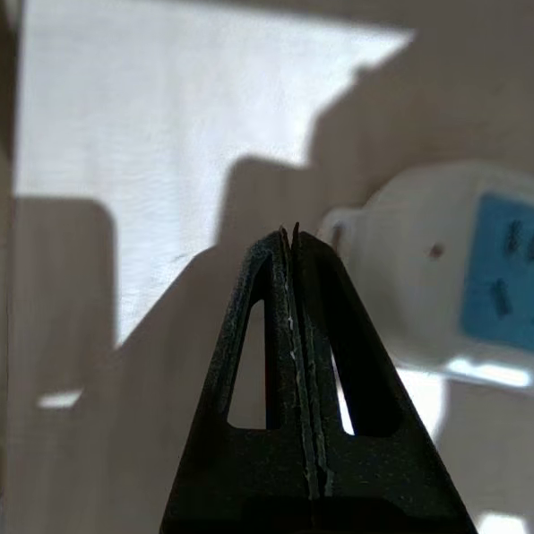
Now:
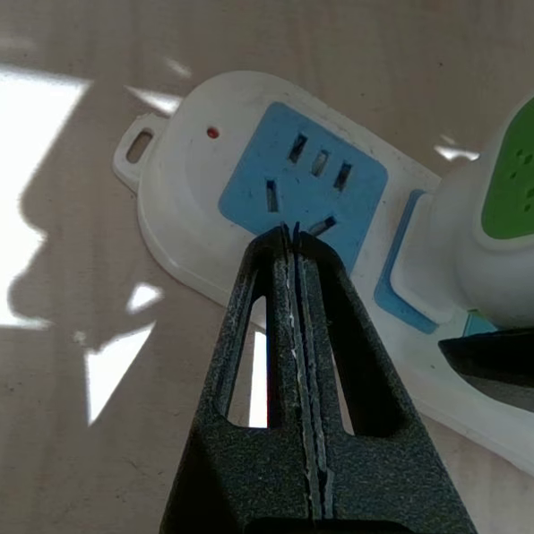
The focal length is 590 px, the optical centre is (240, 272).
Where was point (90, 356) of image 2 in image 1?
hidden
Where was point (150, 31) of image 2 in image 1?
out of view
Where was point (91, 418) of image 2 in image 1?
hidden
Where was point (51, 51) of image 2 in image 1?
out of view
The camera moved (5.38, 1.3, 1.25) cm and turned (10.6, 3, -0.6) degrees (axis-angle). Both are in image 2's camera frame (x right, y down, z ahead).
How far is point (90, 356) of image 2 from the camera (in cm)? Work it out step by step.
Match in image 1: hidden, so can't triangulate
Depth ≈ 15.2 cm
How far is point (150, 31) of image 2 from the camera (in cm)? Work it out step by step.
Match in image 1: out of view, so can't triangulate
Depth ≈ 17.9 cm
